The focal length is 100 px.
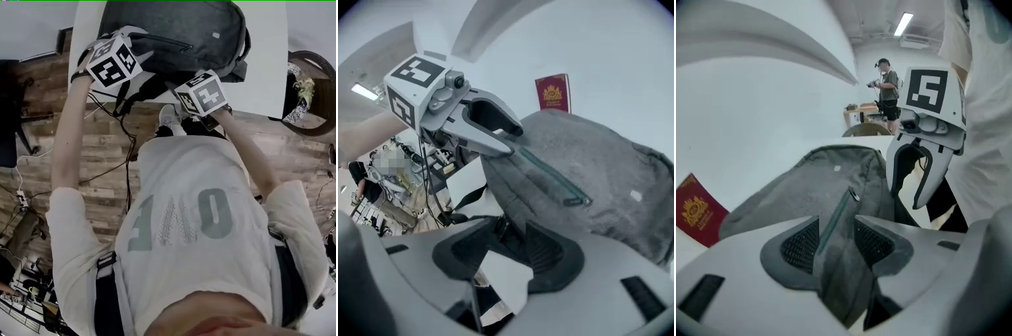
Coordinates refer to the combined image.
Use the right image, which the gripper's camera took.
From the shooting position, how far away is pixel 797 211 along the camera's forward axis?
6.97 inches

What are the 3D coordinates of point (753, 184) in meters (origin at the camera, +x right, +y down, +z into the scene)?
(-0.397, 0.075, 0.338)

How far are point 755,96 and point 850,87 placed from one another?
100.37 inches

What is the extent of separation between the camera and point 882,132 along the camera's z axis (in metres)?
1.044

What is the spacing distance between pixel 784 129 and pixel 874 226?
629 millimetres

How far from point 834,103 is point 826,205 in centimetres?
142.3

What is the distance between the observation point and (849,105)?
165.5 cm

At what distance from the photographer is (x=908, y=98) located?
4.23 inches

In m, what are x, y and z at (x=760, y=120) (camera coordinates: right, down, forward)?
(-0.387, -0.225, 0.346)

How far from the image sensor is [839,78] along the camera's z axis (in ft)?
4.585

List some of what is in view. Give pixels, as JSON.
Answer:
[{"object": "red passport", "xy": [694, 211]}, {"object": "person", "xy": [888, 88]}]

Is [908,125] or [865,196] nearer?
[908,125]

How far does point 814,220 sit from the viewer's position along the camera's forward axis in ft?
0.324

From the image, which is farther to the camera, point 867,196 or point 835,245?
point 867,196

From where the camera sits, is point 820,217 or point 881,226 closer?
point 881,226

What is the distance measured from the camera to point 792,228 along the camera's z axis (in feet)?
0.245

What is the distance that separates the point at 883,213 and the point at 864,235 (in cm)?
10.4

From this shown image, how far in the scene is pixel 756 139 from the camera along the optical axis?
34.2 cm
